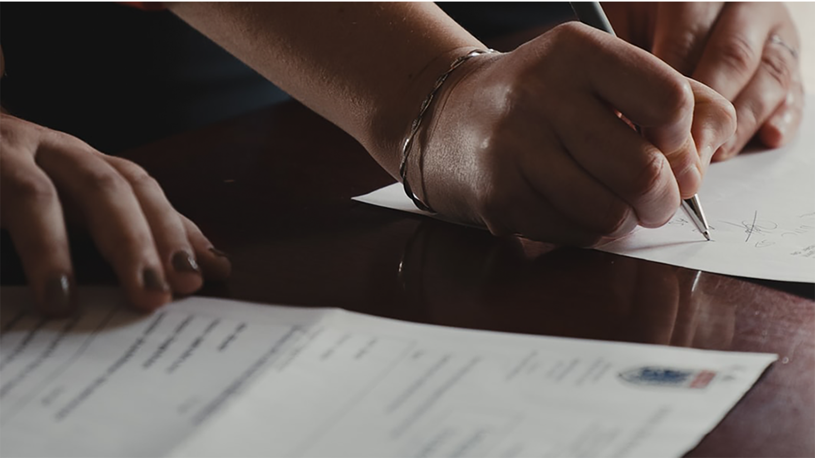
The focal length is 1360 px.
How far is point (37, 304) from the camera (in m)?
0.414
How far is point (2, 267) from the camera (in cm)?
45.0
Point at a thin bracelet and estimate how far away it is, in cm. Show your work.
Position in the image: (419, 122)
Edge pixels: (406, 192), (471, 51)
Apparent size = √((471 − 406)² + (192 − 51)²) = 155 px
Actual size ≈ 5.8 cm
Distance = focal length × actual size ÷ apparent size = 1360 × 5.8 ÷ 155 = 50.9 cm
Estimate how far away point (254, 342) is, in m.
0.394
